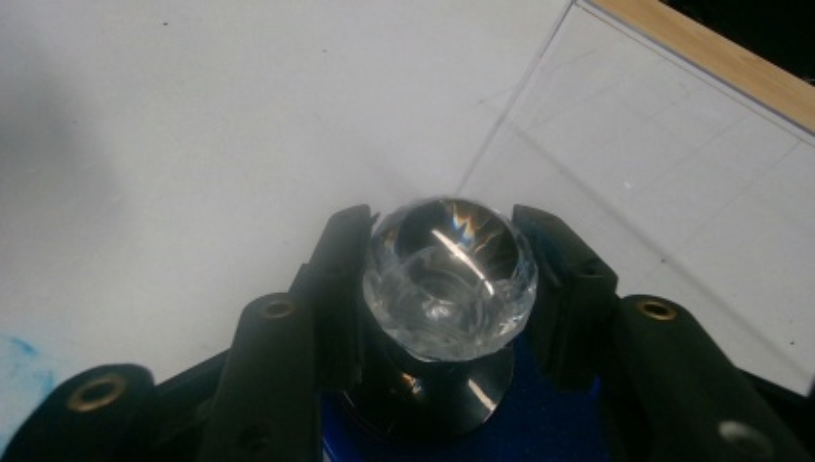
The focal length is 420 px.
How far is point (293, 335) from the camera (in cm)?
6.6
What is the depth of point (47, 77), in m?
0.210
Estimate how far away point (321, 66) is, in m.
0.235
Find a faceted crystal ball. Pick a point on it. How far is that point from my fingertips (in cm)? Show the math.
Where the fingertips would meet: at (439, 255), depth ≈ 11.2 cm
Faceted crystal ball: at (450, 270), depth ≈ 8.5 cm
Ahead = object depth − fingertip depth = 8.5 − 11.2 = -2.7 cm
Right of the fingertips ≈ 0.0 cm
Down from the fingertips ≈ 0.2 cm
Straight-line distance = √(ahead² + right² + down²) = √((-2.7)² + 0.0² + 0.2²) = 2.7 cm
